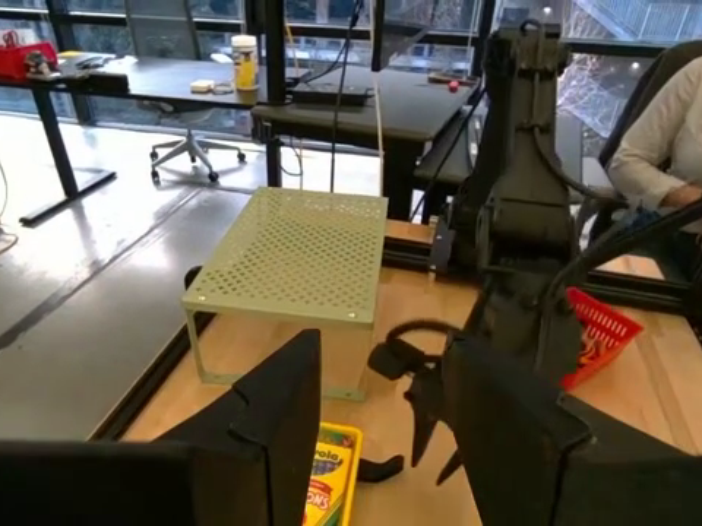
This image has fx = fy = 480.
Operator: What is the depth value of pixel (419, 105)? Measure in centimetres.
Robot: 119.3 cm
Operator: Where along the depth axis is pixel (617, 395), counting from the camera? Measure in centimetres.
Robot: 59.4 cm
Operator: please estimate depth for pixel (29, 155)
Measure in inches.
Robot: 122.9 in
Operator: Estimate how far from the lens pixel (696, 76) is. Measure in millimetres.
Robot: 950 mm
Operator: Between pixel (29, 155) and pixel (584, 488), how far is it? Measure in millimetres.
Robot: 3854 mm
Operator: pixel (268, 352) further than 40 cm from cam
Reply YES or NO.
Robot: YES
